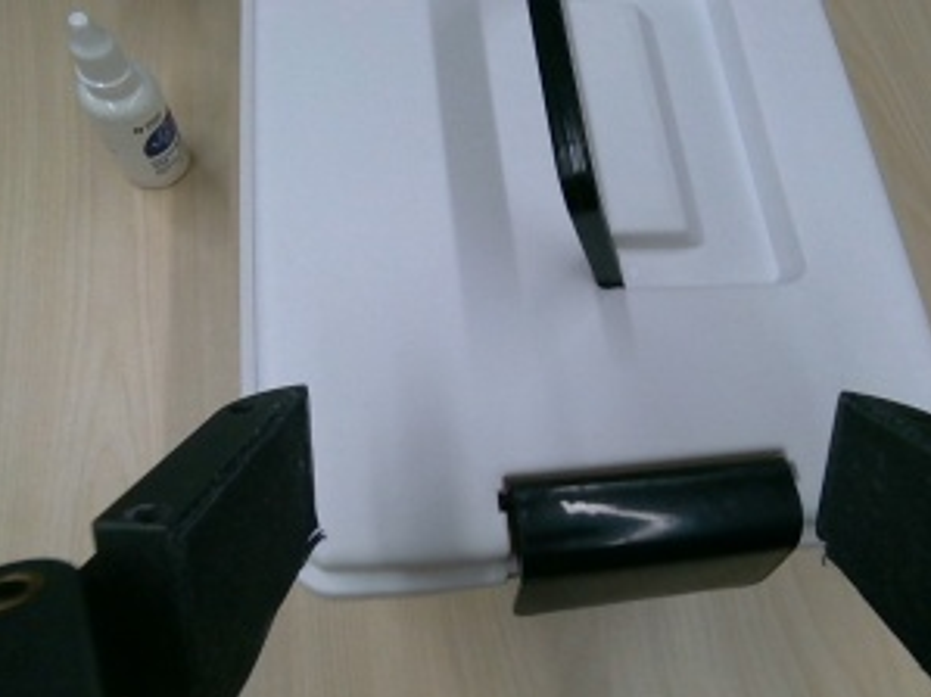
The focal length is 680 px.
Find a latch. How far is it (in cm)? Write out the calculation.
Location: (649, 530)
Edge pixels: (516, 546), (801, 515)
Size in pixels = √((801 - 516)² + (546 - 515)²) = 287 px
Real size ≈ 6.7 cm
Distance = focal length · real size / size in pixels = 680 · 6.7 / 287 = 15.9 cm
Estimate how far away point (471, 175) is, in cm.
17.0
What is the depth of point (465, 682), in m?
0.270
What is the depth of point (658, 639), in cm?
28.6
